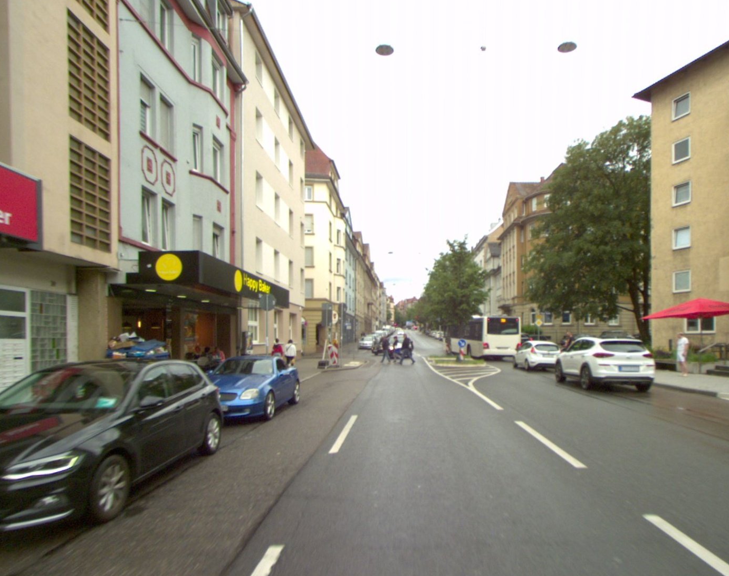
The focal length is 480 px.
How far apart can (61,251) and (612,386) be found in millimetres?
13534

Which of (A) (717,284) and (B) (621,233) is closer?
(A) (717,284)

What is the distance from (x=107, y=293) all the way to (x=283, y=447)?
743 cm

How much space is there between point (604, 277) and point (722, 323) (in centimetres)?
828

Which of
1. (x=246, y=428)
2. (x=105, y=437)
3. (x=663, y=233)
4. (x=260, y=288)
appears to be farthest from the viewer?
(x=663, y=233)

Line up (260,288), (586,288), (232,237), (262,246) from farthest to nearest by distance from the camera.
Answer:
1. (586,288)
2. (262,246)
3. (232,237)
4. (260,288)

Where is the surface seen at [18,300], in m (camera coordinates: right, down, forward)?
(-7.09, 0.33, 10.48)

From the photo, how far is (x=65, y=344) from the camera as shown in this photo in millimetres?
11692

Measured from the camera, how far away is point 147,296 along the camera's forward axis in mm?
14415

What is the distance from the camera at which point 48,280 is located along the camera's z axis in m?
11.3

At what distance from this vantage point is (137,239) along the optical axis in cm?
1416

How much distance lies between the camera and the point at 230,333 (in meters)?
21.1

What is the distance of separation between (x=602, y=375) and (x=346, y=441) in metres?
8.40

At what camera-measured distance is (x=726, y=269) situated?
86.2 feet

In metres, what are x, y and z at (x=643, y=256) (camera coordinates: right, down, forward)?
(20.54, -2.27, 34.27)

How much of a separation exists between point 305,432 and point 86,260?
665cm

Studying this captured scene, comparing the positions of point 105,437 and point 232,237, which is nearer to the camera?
point 105,437

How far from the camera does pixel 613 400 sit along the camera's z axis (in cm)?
1217

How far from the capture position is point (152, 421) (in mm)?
5010

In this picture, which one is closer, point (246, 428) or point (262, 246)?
point (246, 428)

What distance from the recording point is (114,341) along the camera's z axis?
1270 cm

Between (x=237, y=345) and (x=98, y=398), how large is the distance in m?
15.2

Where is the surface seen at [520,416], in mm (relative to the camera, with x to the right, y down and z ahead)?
(3184, 2612, 9288)
